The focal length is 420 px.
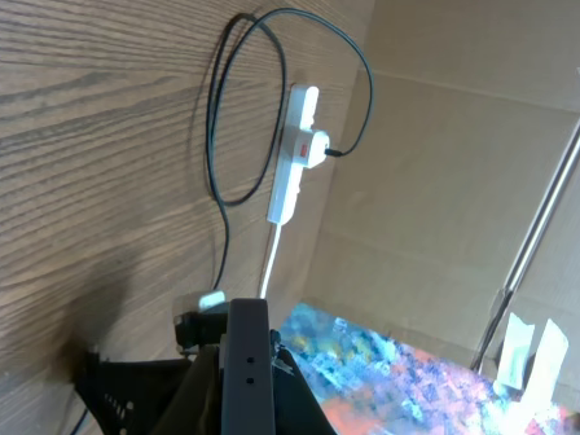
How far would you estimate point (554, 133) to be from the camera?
0.839 meters

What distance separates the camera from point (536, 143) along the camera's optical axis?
0.854 m

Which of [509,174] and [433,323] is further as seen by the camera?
[433,323]

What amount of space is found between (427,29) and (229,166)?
2.005 feet

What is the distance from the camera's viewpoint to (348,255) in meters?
1.053

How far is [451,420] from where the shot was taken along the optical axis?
1076 mm

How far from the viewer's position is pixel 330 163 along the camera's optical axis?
96.7cm

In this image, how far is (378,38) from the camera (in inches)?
35.35

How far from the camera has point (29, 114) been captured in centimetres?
21.4

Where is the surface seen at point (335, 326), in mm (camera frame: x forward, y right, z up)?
(1124, 118, -288)

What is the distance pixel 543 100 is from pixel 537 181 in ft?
0.511

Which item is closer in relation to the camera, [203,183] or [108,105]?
[108,105]

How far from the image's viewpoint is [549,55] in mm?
809

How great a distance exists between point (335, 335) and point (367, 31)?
74.2 centimetres

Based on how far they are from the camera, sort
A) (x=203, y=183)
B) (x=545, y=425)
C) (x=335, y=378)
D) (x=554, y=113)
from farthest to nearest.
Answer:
(x=335, y=378), (x=545, y=425), (x=554, y=113), (x=203, y=183)

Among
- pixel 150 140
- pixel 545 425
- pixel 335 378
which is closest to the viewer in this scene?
pixel 150 140

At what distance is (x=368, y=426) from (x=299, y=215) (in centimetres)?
69.4

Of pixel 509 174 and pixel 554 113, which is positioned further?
pixel 509 174

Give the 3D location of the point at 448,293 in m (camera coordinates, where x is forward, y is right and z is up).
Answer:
(0.992, 0.358, -0.172)

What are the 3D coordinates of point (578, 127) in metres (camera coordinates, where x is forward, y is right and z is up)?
(0.824, 0.529, 0.166)

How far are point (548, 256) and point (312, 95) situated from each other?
2.065 ft

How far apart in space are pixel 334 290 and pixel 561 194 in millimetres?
526

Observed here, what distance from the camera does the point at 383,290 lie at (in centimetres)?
104.7
